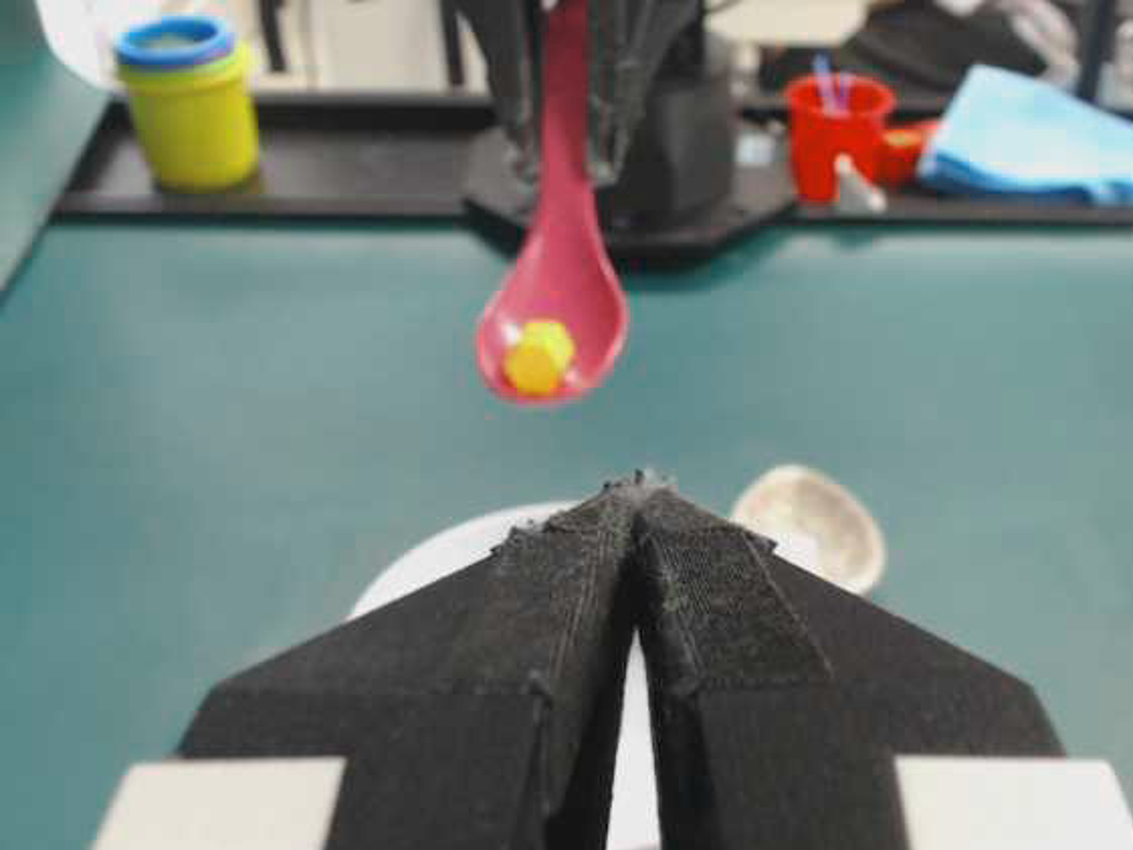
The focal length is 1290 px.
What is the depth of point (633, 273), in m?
0.71
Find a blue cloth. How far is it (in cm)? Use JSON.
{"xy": [1041, 138], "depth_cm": 84.8}
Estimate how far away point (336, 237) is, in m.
0.74
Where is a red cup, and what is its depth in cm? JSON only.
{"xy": [839, 126], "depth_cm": 78.3}
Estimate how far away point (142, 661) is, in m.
0.47
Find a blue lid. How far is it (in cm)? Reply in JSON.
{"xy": [144, 49], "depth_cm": 75.2}
